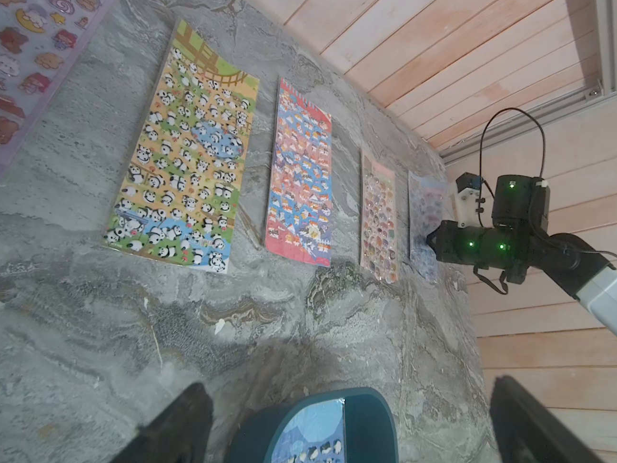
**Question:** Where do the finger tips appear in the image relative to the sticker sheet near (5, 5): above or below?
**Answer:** In the image, the finger tips are below the sticker sheet near (5, 5).

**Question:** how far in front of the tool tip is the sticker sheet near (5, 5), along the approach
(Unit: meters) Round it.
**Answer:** 0.19 m.

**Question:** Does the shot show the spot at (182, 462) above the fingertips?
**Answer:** No.

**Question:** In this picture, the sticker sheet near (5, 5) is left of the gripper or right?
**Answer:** Looks like left.

